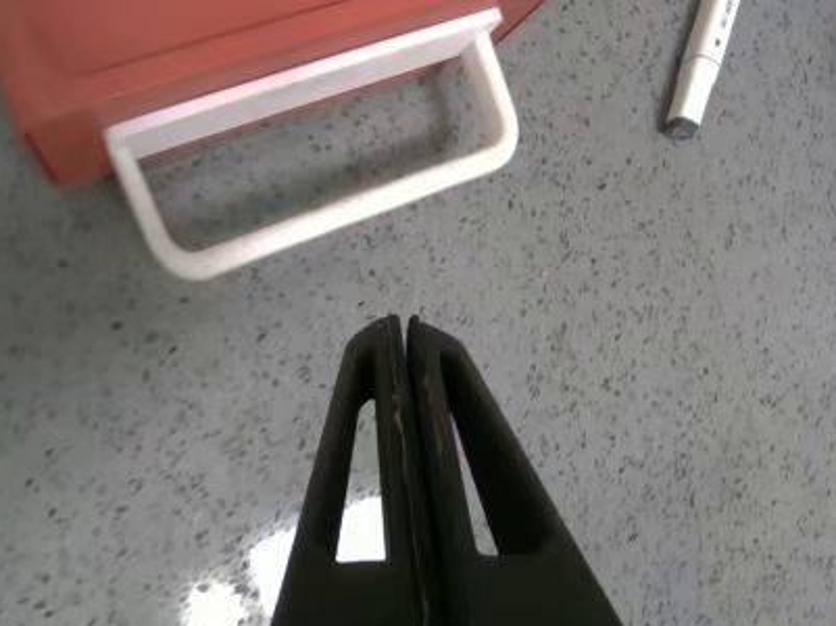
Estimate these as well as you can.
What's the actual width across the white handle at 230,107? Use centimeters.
5.4
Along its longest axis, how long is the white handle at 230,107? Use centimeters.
14.7
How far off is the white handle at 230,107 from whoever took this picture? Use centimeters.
22.1
